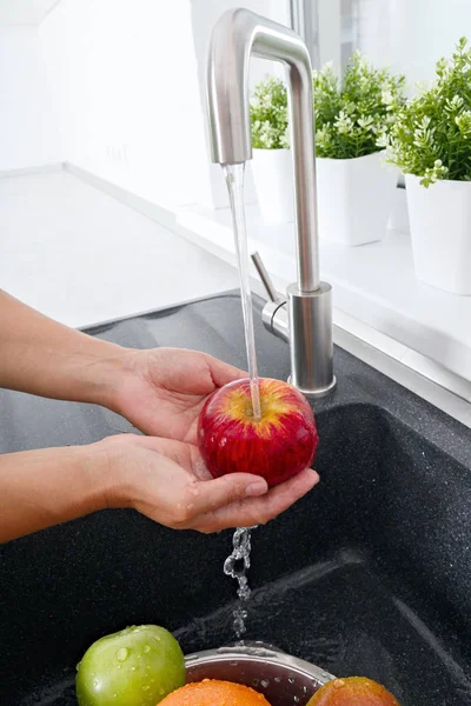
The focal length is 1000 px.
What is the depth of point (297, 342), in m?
0.869
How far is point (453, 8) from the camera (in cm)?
106.8
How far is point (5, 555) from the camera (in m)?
0.780
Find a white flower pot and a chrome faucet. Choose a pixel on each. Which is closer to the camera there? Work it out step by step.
White flower pot: at (355, 198), depth ~ 104.5 cm
Chrome faucet: at (303, 146), depth ~ 78.5 cm
Compare the depths: 78.5 < 104.5
Answer: chrome faucet
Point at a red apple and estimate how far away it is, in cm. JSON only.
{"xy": [254, 435], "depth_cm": 72.5}
